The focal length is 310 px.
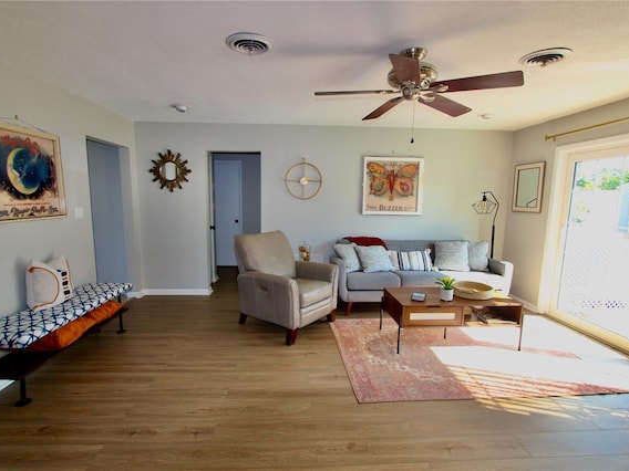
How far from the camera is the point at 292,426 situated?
1.84 meters

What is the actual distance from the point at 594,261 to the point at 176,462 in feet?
13.5

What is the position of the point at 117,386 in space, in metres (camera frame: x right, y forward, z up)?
(-1.41, 2.18, -1.08)

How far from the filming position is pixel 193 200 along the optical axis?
4.09 metres

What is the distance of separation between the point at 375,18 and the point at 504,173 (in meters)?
3.66

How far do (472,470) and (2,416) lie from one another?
8.98 feet

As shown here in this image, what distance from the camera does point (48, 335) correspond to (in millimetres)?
2117

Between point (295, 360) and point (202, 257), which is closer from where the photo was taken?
point (295, 360)

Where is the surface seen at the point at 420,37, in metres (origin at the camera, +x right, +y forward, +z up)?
(0.62, 1.81, 1.16)

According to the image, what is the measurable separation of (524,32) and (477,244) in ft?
9.13

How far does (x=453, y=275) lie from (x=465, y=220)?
3.56 ft

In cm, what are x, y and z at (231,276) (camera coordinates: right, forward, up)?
(-142, 528, -72)

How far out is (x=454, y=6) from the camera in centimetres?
152

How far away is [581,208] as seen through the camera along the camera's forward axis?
3.41 meters

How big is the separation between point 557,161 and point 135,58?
14.1ft

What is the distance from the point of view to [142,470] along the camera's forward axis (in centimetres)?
152

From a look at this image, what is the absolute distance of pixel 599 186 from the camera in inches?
127

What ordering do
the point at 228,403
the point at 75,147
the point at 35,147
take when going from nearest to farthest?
the point at 228,403, the point at 35,147, the point at 75,147

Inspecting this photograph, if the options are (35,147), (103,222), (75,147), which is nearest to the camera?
(35,147)

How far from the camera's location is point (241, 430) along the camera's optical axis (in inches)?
70.7

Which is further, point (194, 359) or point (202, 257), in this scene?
point (202, 257)

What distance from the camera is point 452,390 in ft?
7.20
